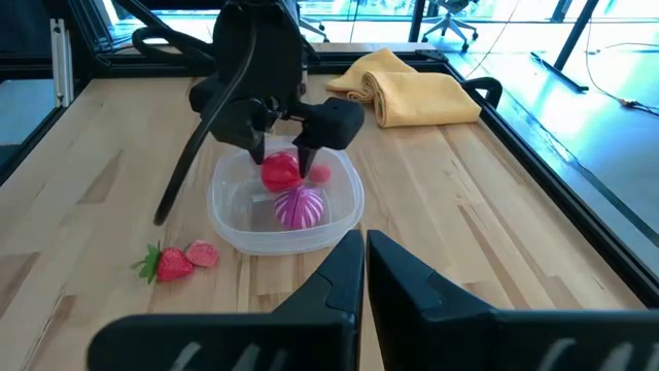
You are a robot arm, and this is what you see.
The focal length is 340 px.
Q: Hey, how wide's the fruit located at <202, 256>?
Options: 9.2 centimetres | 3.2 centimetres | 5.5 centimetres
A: 3.2 centimetres
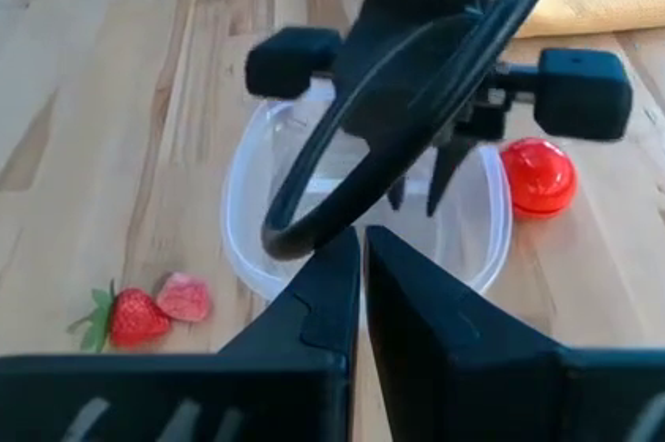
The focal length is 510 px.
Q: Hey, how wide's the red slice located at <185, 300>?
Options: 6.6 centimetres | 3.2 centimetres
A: 3.2 centimetres
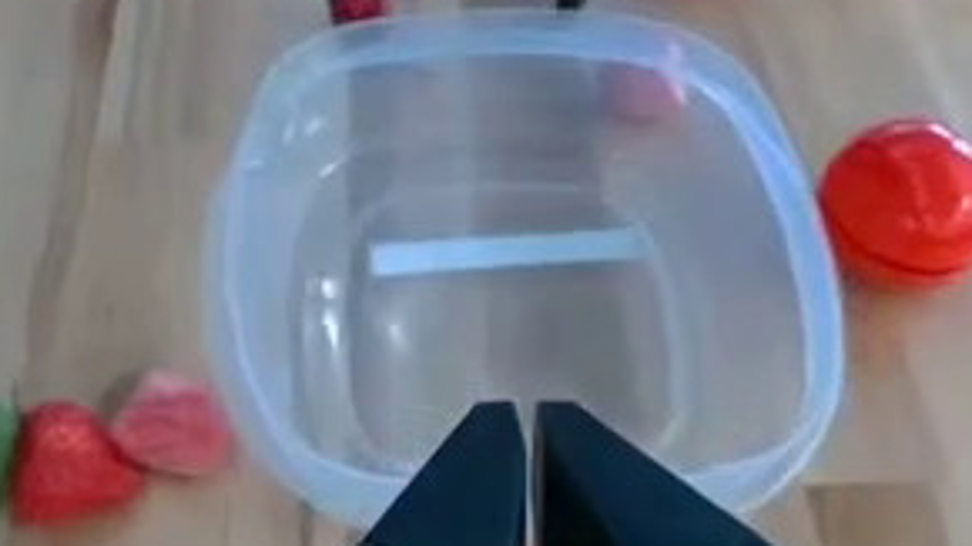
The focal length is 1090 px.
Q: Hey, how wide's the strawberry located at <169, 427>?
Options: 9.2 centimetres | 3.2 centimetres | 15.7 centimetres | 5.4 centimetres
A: 3.2 centimetres
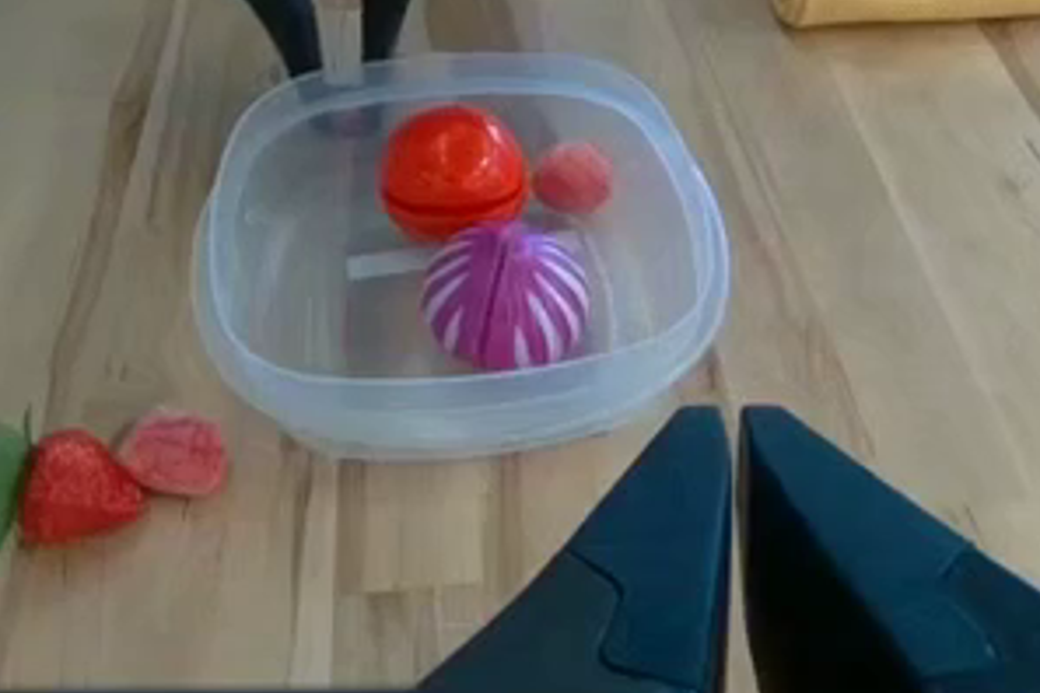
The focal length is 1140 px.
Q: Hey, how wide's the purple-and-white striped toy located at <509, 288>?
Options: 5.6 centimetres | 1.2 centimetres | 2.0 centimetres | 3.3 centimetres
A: 5.6 centimetres
